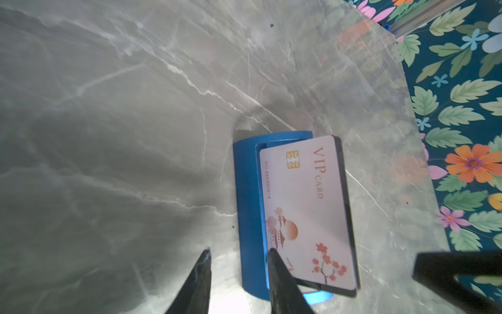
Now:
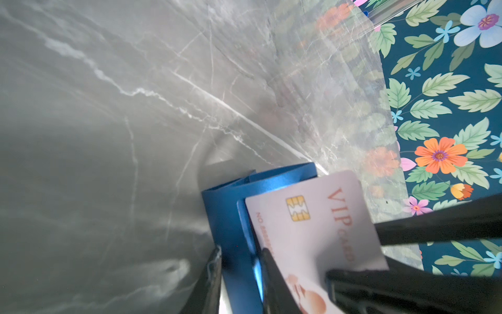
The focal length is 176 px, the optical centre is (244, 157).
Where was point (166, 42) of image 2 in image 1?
[222, 63]
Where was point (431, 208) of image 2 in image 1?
[467, 219]
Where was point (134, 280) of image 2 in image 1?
[203, 200]
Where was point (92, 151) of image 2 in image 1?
[185, 124]
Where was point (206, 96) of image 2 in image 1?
[245, 97]
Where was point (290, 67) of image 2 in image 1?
[306, 77]
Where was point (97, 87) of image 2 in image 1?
[188, 89]
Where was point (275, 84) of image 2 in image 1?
[294, 90]
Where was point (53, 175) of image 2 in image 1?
[168, 134]
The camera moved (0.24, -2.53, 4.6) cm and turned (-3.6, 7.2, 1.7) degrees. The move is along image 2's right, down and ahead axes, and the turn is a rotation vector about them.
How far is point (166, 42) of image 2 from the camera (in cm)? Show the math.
In image 1: (222, 63)
Lens distortion: small, but non-square pixels can throw off triangulation
Depth by eye ≈ 9.1 cm
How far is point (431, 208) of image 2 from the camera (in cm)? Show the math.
In image 1: (467, 219)
Lens distortion: small
With the camera's turn undone = (467, 219) rotated by (3.6, -7.2, -1.7) degrees = (415, 194)
Shift in x = 415 - 431 = -16 px
Pixels from centre = 415 - 244 = 171 px
Depth = (focal length × move right - pixels from centre × move ahead) / shift = (176 × 0.24 - 171 × 4.6) / (-16) = (42.24 - 786.6) / (-16) = -744.36 / (-16) = 46.5 cm
